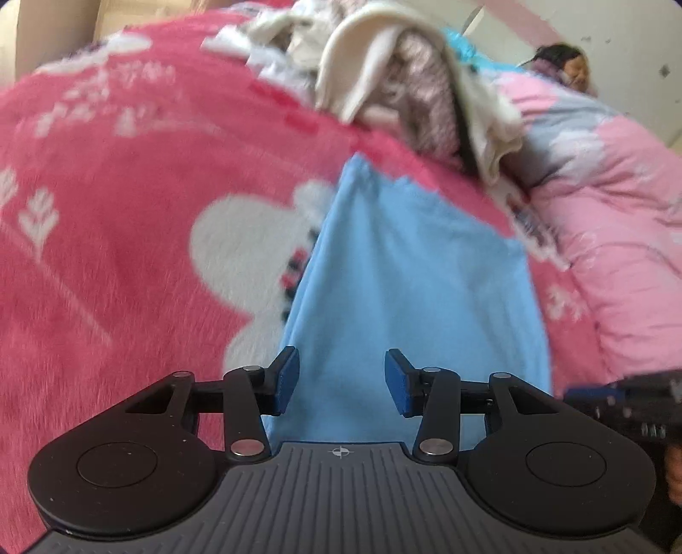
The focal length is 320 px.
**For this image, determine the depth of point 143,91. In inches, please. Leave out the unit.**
9.4

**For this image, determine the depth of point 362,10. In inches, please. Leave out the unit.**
12.0

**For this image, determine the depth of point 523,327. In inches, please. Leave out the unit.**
10.8

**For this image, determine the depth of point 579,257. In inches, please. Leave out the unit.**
17.8

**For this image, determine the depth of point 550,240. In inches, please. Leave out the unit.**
20.8

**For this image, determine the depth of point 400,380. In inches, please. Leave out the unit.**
4.2

